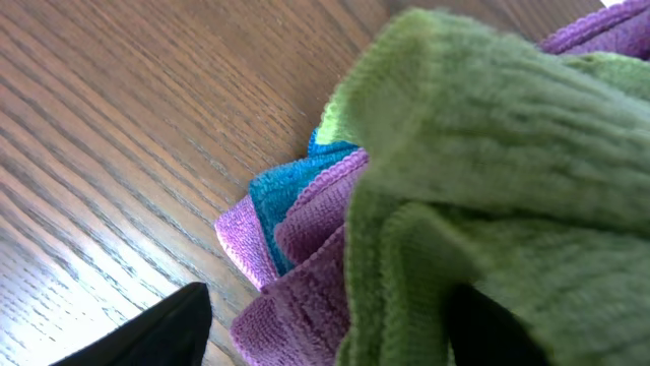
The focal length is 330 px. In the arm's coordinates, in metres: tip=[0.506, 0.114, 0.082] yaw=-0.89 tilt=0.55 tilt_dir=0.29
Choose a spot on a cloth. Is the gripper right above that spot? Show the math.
Cloth: at (612, 31)
Where the gripper would land: (317, 292)
Offset right in the picture ≈ 0.116 m
Offset up in the picture ≈ 0.098 m
Picture right, in the arm's axes = (cos(yaw), sin(yaw)) = (cos(-0.89), sin(-0.89)) = (0.629, -0.777)
Picture up, in the arm's axes = (-sin(yaw), cos(yaw)) = (0.777, 0.629)
Move = offset right × picture right + offset up × picture up = 0.116 × (0.629, -0.777) + 0.098 × (0.777, 0.629) = (0.149, -0.028) m
Goal = tip + move = (0.506, 0.114) + (0.149, -0.028) = (0.655, 0.086) m
Distance to move = √(0.149² + (-0.028)²) = 0.152 m
Lined up (within 0.02 m)? 0.152 ≥ 0.02, so no
